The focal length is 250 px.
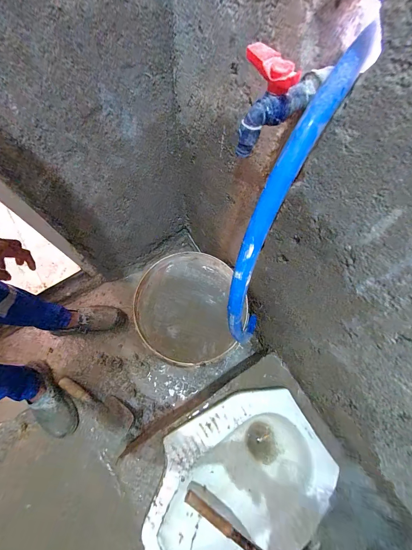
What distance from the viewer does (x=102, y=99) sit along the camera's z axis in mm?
450

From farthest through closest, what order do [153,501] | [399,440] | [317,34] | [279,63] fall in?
[153,501], [399,440], [317,34], [279,63]

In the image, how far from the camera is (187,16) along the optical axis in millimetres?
351

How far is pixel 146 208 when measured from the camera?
772 mm

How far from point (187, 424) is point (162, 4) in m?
0.86

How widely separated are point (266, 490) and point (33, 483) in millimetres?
752

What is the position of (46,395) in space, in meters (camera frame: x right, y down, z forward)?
(-0.535, 0.406, 0.845)

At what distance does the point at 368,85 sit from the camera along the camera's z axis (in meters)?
0.21

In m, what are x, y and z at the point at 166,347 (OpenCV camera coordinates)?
(-0.104, 0.191, 0.670)

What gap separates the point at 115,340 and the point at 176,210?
1.825 feet

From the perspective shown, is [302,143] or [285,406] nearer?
[302,143]

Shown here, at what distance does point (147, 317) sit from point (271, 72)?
0.61 meters

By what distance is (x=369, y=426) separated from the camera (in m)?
0.50

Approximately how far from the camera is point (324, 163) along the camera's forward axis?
28.0 centimetres

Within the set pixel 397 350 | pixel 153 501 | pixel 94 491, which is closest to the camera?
pixel 397 350

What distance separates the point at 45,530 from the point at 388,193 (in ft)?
3.92

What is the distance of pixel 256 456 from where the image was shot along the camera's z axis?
0.78 meters

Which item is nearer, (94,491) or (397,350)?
(397,350)

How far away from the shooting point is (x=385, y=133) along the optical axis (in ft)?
0.70

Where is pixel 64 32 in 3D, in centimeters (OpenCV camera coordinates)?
(-19.6, -33.6, 34.9)

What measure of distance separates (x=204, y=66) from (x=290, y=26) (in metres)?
0.18

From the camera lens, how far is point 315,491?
2.138 feet
